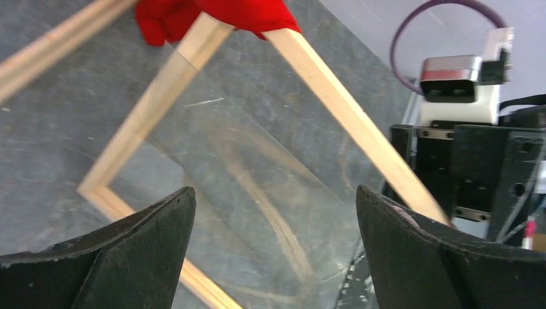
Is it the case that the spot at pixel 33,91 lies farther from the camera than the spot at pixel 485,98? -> Yes.
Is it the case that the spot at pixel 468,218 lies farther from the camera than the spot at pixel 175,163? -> No.
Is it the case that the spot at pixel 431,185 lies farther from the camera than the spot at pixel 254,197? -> No.
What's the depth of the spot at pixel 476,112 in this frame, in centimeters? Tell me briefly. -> Depth: 24.0 cm.
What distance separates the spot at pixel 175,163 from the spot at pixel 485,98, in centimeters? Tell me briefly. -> I'd say 38.7 cm.
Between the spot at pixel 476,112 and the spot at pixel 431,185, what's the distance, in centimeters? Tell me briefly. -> Around 7.7 cm, point to point.
